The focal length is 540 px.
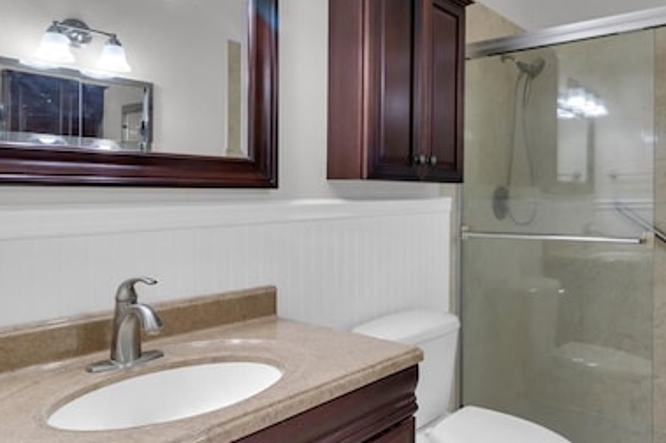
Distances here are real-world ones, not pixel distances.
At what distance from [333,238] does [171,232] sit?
54cm

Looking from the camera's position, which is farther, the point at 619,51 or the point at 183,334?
the point at 619,51

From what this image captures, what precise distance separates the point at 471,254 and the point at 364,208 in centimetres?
77

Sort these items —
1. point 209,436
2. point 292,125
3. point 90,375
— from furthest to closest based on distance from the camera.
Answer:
point 292,125, point 90,375, point 209,436

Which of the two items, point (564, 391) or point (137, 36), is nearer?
point (137, 36)

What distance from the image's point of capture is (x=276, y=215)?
5.27 ft

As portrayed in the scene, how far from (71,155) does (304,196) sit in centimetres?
66

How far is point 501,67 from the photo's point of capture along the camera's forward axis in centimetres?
230

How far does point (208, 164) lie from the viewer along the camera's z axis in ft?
4.72

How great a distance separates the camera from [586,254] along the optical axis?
2190 millimetres

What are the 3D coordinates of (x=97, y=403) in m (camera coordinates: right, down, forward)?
(-0.42, 0.33, 1.08)

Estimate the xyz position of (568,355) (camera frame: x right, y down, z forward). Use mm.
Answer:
(1058, 603, 2302)

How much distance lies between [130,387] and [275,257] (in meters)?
0.56

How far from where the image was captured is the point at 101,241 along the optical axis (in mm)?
1284

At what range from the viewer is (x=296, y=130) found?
65.6 inches

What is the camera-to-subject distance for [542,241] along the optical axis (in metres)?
2.28

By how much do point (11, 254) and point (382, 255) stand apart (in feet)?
3.62

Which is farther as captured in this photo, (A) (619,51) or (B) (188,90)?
(A) (619,51)

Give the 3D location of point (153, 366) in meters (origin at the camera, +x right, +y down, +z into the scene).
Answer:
(-0.35, 0.29, 1.17)

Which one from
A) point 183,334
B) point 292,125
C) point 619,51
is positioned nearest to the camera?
point 183,334

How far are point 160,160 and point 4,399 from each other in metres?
0.59

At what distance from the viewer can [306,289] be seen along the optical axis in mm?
1680

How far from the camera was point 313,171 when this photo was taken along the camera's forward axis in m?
1.72
